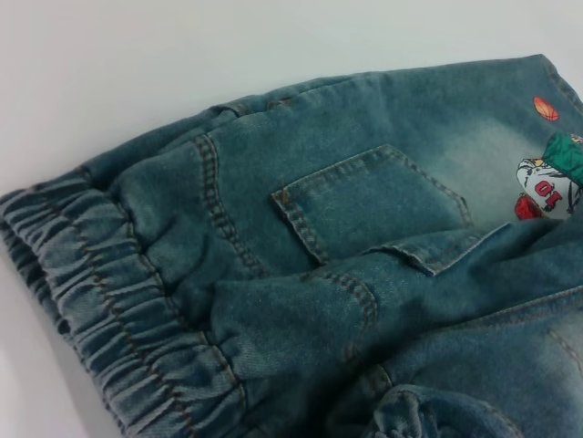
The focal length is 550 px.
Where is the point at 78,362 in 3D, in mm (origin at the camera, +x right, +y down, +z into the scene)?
(-79, 54, 213)

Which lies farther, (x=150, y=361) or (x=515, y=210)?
(x=515, y=210)

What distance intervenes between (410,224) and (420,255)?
0.151 feet

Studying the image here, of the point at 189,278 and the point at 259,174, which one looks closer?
the point at 189,278

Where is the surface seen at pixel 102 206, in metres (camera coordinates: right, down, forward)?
(-0.073, -0.006, 0.223)

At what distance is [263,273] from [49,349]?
0.323 feet

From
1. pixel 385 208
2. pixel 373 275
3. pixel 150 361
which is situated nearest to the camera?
pixel 150 361

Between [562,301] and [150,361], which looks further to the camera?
[562,301]

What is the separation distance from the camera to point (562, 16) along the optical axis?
2.039 ft

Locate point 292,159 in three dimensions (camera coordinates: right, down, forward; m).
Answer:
(0.004, -0.035, 0.309)

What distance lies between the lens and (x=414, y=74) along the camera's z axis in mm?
409

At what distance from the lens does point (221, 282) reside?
0.243 metres

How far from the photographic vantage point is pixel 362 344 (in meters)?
0.256

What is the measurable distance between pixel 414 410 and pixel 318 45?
26.1cm

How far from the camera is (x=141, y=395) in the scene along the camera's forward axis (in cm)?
20.4

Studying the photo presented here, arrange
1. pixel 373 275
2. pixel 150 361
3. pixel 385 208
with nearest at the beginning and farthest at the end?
pixel 150 361, pixel 373 275, pixel 385 208

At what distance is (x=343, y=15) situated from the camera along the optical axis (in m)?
0.426

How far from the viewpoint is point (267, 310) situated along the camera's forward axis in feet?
0.769

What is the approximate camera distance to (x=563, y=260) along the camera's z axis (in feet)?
0.980

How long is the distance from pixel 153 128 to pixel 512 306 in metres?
0.207

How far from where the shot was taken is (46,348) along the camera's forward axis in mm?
211

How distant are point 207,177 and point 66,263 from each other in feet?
0.256

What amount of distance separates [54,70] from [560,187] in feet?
1.192
